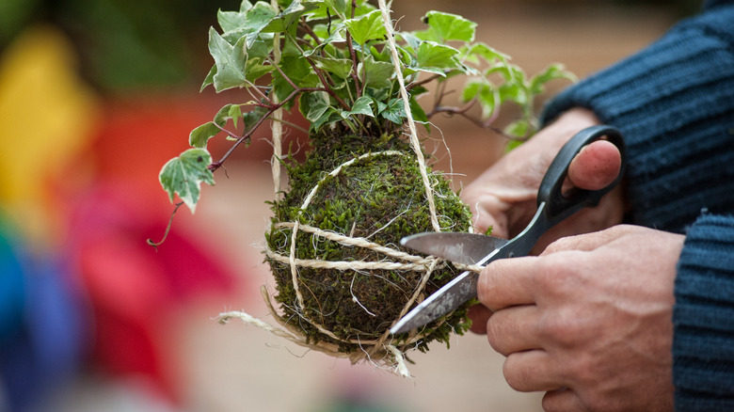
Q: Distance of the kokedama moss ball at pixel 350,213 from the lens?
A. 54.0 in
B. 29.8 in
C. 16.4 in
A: C. 16.4 in
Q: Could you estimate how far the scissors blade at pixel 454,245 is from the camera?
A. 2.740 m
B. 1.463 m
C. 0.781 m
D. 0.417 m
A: D. 0.417 m
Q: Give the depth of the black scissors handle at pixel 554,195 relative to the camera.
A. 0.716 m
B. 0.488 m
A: B. 0.488 m
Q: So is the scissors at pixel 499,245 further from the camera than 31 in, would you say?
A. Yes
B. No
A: B. No
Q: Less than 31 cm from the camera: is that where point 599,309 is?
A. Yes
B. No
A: B. No
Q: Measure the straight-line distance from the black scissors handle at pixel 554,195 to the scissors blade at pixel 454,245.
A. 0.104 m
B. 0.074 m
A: A. 0.104 m
